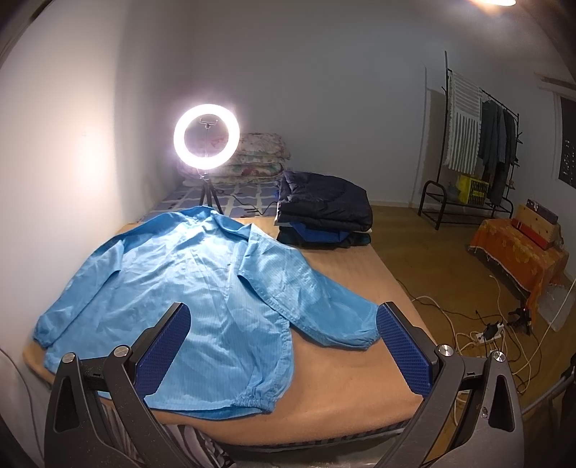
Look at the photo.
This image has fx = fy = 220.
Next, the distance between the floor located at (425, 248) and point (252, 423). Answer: 157.7 centimeters
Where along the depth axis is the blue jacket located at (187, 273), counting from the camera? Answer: 53.9 centimeters
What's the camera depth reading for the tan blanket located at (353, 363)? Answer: 32.7 centimeters
